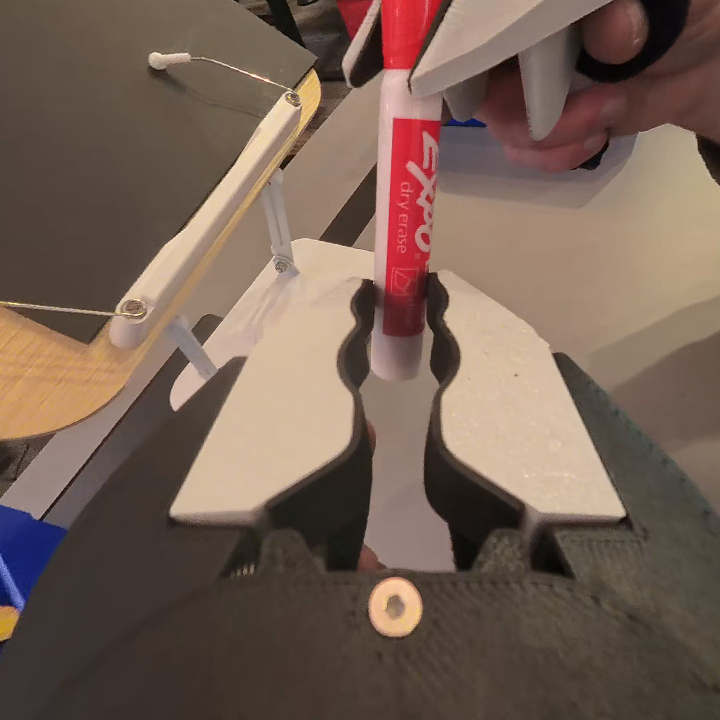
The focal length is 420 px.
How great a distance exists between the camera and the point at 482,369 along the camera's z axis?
3.44 inches

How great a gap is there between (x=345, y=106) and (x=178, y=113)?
0.424m

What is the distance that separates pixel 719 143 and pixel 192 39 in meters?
0.351

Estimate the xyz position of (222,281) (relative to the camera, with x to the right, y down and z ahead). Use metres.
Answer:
(-0.155, -0.096, 0.502)

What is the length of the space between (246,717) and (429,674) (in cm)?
1.8

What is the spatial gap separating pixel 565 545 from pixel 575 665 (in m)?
0.016

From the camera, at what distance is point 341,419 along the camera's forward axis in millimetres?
80

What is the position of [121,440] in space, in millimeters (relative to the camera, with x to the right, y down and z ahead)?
(-219, 70, 433)

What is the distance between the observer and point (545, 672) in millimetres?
46

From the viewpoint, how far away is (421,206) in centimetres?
11.6

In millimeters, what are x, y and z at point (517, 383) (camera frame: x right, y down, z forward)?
(32, 4, 84)

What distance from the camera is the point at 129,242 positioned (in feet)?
0.803

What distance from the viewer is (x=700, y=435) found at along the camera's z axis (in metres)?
0.261

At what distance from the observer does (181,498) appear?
2.77 inches

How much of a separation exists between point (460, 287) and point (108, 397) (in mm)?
198

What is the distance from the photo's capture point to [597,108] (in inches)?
6.11

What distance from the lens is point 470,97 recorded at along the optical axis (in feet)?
0.493
